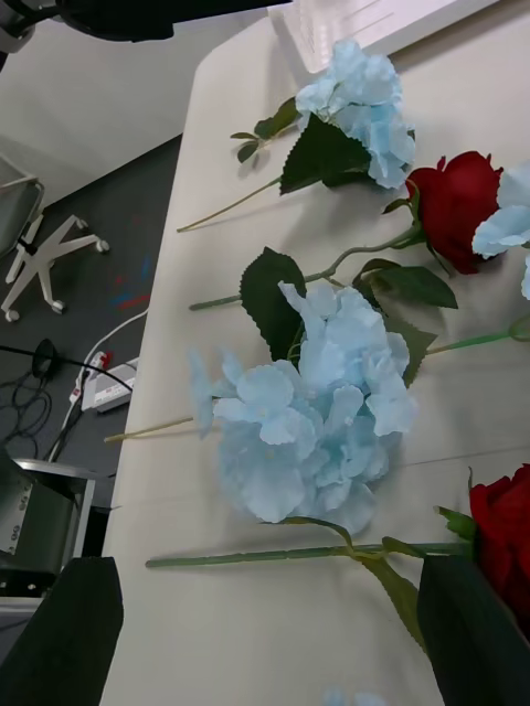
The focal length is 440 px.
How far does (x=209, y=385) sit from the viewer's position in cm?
27.7

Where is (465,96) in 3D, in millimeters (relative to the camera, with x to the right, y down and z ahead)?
(210, -264, 438)

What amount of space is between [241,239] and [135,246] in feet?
5.80

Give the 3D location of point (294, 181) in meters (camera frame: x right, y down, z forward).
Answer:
(0.033, -0.162, 0.404)

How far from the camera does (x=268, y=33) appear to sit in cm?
76.0

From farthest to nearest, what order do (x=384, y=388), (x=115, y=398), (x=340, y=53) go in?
(x=115, y=398) > (x=340, y=53) > (x=384, y=388)

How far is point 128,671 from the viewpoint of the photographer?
1.002 feet

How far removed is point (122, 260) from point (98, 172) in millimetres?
977

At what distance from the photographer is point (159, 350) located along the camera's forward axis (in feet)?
1.53

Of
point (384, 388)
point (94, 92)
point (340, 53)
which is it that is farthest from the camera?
point (94, 92)

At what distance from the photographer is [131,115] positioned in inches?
93.98

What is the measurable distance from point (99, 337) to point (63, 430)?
438 mm

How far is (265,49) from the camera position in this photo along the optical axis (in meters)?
0.74

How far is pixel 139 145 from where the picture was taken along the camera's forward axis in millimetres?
2542

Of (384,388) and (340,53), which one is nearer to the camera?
(384,388)

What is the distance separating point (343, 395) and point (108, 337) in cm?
172.7

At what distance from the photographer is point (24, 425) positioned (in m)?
1.79

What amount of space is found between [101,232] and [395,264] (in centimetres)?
233.0

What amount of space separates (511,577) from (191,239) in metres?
0.47

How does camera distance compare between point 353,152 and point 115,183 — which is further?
point 115,183

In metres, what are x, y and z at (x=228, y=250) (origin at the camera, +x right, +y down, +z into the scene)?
(-0.036, -0.119, 0.497)

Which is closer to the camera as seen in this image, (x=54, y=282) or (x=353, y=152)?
(x=353, y=152)

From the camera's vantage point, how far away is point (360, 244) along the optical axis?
40.4 centimetres
